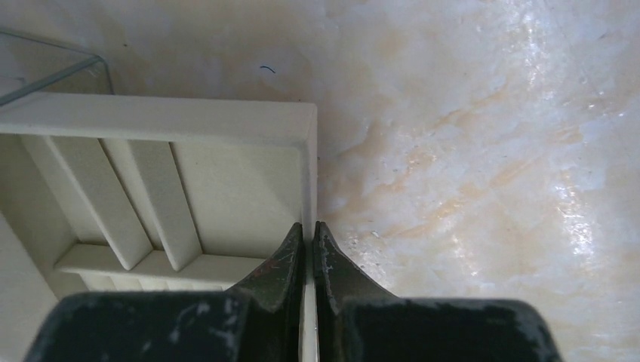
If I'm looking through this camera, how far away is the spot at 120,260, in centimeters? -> Close to 15.5 cm.
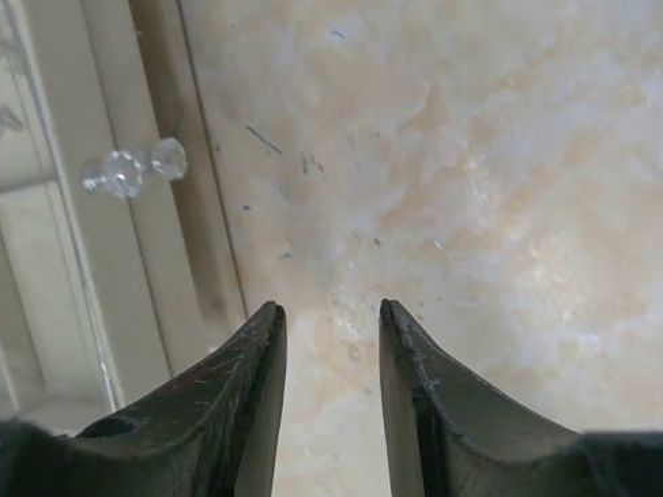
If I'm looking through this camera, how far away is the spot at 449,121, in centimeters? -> Close to 26.0 cm.
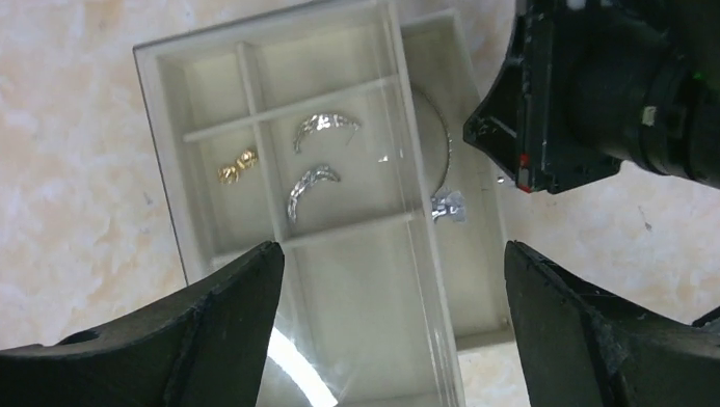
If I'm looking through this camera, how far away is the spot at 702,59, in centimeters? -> Close to 10.6 cm.
